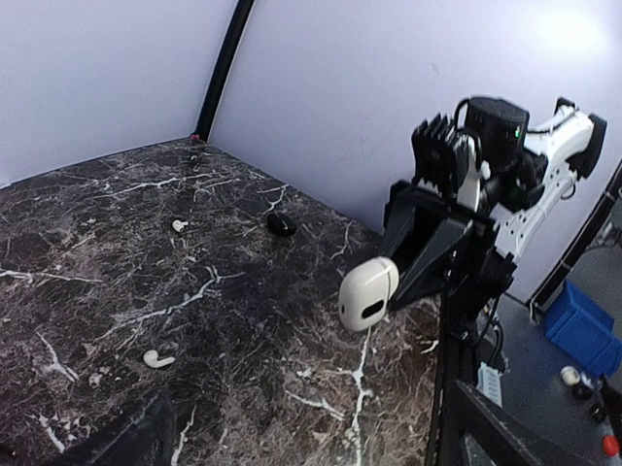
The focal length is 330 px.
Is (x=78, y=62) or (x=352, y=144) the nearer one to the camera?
(x=78, y=62)

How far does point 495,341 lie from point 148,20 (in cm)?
90.8

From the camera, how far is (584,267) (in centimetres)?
76.9

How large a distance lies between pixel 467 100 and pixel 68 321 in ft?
1.509

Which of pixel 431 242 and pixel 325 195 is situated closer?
pixel 431 242

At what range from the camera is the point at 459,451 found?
31.3cm

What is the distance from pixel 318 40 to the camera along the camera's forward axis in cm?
70.3

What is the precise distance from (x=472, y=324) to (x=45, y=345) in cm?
63.8

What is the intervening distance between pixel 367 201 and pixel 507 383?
0.520 m

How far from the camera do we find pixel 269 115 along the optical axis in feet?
2.680

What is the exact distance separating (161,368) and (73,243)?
0.712 feet

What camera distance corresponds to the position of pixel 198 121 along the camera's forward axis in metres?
0.867

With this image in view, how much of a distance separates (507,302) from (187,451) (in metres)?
0.755

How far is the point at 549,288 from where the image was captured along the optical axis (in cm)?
67.4

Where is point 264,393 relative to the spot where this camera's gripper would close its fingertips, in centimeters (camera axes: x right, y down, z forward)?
(-4.1, 10.8, 21.9)

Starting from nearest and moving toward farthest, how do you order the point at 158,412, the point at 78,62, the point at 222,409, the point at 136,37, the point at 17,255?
the point at 158,412, the point at 222,409, the point at 17,255, the point at 78,62, the point at 136,37

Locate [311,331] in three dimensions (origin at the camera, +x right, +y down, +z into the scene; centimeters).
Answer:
(1.1, 12.4, 41.3)

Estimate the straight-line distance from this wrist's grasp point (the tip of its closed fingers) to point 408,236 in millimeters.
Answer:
191

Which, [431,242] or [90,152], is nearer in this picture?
[431,242]

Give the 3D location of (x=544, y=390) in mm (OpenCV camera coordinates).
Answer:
(445, 288, 454)

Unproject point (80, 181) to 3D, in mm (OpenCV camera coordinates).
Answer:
(-382, -91, 479)

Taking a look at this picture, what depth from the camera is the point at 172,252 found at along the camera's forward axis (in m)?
0.437

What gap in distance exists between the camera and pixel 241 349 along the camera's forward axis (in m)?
0.351

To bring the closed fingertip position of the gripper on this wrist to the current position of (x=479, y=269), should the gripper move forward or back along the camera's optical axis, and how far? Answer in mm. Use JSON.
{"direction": "forward", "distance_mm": 153}

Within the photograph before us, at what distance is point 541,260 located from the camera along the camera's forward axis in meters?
0.680

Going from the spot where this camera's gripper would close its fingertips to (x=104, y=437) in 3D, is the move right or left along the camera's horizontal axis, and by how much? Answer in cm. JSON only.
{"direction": "left", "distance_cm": 5.2}

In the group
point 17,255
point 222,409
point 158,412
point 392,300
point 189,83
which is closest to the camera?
point 158,412
